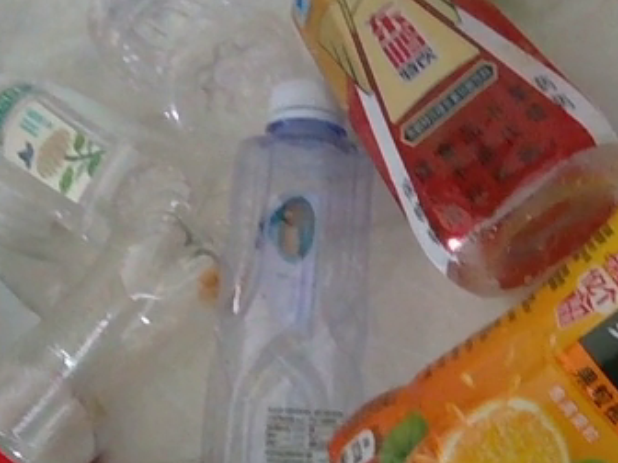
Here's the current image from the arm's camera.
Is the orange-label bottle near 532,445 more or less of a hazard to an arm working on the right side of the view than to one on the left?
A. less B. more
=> B.
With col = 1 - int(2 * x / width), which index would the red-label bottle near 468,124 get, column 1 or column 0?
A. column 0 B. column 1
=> A.
